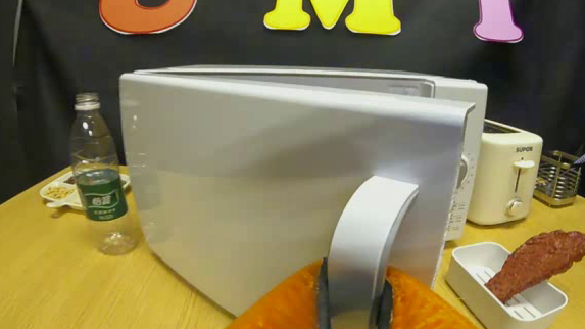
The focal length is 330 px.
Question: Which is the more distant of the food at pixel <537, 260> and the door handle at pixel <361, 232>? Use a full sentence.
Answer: Measured from the camera, the farther of the food at pixel <537, 260> and the door handle at pixel <361, 232> is the food.

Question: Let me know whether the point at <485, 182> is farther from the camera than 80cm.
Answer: no

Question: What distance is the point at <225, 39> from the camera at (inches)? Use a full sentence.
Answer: The camera is separated from the point at <225, 39> by 28.0in.

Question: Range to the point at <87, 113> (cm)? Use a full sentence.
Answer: The distance between the lens and the point at <87, 113> is 32.7cm.

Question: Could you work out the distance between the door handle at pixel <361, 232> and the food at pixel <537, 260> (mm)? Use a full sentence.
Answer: The distance separating the door handle at pixel <361, 232> and the food at pixel <537, 260> is roughly 265mm.

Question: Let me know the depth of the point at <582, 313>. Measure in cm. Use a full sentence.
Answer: In camera coordinates, the point at <582, 313> has a depth of 21.3cm.

